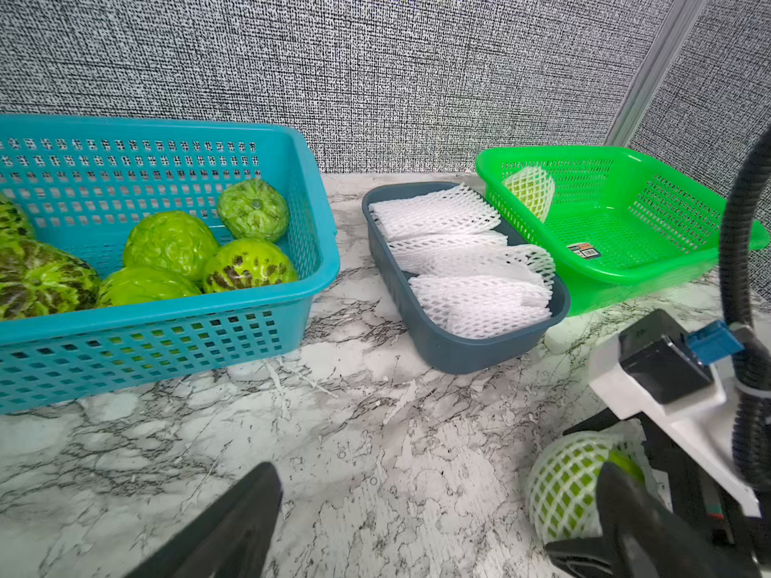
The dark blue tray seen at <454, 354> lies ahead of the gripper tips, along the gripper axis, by 6.3 in.
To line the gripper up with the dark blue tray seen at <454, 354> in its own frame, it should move 0.8 in to the right and 3.0 in down.
